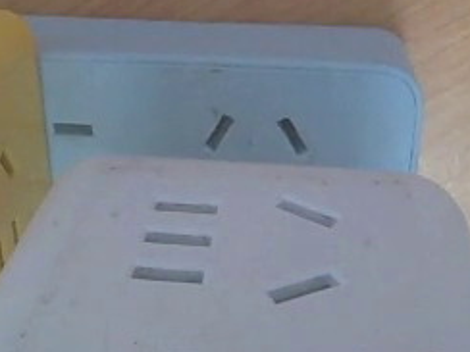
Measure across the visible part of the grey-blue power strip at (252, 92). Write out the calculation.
Real span ≈ 6.9 cm
Edge pixels: (46, 95), (421, 91)
Span in the image = √((421 - 46)² + (95 - 91)²) = 375 px
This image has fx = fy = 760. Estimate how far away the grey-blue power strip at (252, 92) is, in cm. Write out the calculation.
Distance = focal length · real span / span in the image = 760 · 6.9 / 375 = 14.0 cm
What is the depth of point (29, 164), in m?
0.14
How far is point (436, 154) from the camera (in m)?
0.17
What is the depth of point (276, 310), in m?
0.08
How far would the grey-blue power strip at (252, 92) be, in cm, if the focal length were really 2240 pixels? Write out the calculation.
Distance = focal length · real span / span in the image = 2240 · 6.9 / 375 = 41.2 cm
